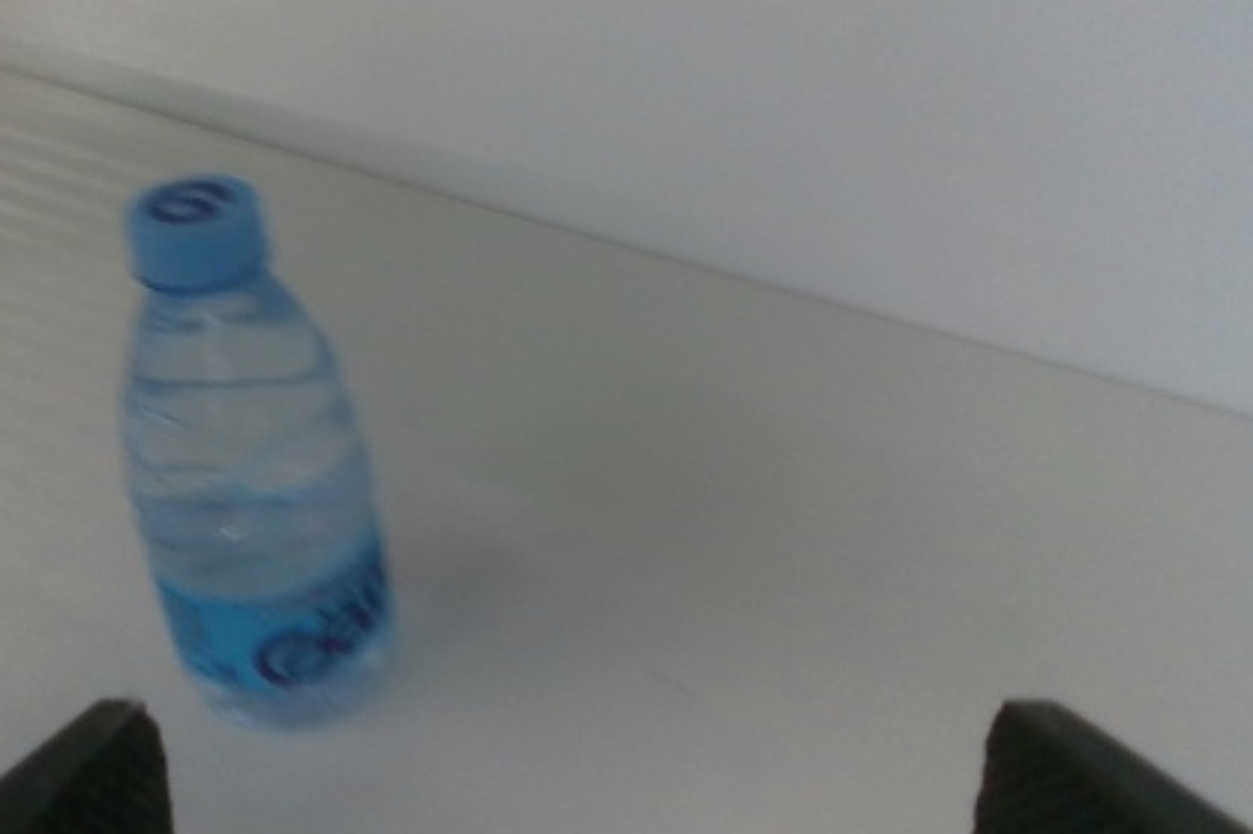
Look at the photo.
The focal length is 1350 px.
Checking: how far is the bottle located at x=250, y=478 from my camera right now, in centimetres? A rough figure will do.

It's about 34 cm away.

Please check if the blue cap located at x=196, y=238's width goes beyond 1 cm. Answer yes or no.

Yes

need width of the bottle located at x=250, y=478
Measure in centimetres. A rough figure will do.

About 6 cm, judging by the image.

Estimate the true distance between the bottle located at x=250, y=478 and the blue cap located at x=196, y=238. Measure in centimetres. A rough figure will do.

Approximately 6 cm.

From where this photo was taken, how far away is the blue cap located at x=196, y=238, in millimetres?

I'd say 308 mm.

